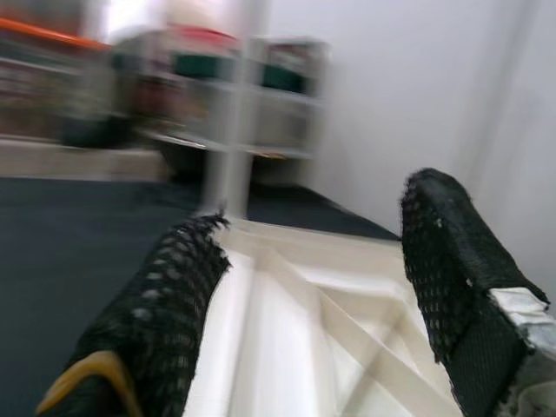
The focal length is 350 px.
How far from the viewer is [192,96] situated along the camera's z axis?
0.873m

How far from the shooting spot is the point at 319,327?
1.050 feet

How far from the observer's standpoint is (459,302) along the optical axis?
0.064 metres

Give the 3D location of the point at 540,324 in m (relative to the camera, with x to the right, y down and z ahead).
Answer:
(0.040, 0.019, 0.054)

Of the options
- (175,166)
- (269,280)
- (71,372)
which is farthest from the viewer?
(175,166)

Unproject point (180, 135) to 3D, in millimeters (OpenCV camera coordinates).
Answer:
(-268, -188, 946)

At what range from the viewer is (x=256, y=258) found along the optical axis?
16.58 inches

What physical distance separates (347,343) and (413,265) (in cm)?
24.8

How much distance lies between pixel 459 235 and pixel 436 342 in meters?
0.022

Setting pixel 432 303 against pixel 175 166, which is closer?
pixel 432 303

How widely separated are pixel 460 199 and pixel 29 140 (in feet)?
3.652

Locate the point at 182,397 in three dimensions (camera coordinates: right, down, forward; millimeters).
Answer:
(-19, 38, 69)

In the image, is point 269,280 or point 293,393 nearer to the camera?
point 293,393

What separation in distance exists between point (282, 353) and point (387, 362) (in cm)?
8.3

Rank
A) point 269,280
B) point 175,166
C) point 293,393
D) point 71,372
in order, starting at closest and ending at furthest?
1. point 71,372
2. point 293,393
3. point 269,280
4. point 175,166

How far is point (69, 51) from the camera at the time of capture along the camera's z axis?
0.924 m

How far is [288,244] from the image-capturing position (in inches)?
17.43

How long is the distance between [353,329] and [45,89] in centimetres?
99.4

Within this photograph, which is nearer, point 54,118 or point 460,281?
point 460,281

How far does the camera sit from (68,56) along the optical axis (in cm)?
92.4

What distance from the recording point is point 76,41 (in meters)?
0.921

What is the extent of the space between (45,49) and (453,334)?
113.3cm

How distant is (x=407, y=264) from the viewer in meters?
0.086
